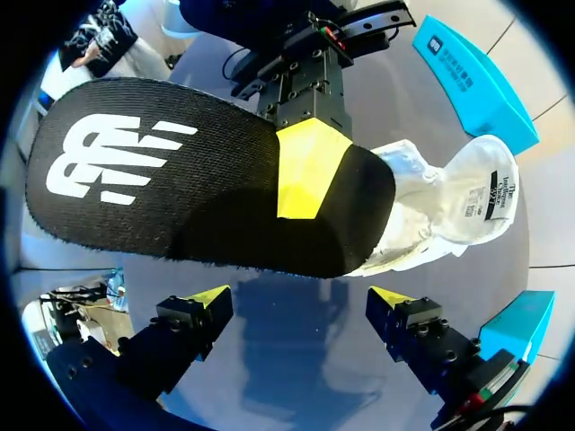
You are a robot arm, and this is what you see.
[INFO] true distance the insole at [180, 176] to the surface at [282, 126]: 1.6 inches
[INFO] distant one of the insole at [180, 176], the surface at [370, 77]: the surface at [370, 77]
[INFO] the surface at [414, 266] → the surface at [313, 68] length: 9.5 inches
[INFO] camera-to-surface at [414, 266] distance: 8.2 inches
